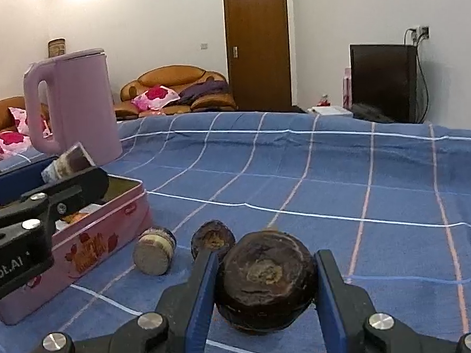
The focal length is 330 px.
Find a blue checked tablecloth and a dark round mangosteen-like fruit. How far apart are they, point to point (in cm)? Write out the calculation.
Blue checked tablecloth: pixel (364, 181), depth ≈ 40.8 cm
Dark round mangosteen-like fruit: pixel (266, 282), depth ≈ 10.2 cm
Gap in the image plane ≈ 13.4 cm
Depth gap = 40.8 − 10.2 = 30.6 cm
Total distance = √(gap in the image plane² + depth gap²) = √(13.4² + 30.6²) = 33.4 cm
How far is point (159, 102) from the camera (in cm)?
343.7
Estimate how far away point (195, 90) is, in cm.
359.4
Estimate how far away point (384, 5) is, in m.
1.828
